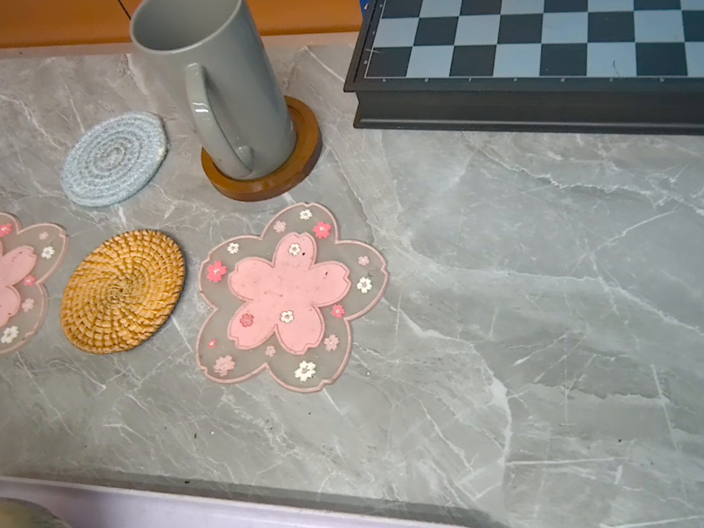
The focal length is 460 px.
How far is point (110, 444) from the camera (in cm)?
32.6
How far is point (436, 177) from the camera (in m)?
0.381
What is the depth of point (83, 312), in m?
0.370
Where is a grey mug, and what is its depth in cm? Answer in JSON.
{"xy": [253, 136], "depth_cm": 36.1}
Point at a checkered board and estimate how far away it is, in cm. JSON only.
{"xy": [646, 15], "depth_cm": 36.8}
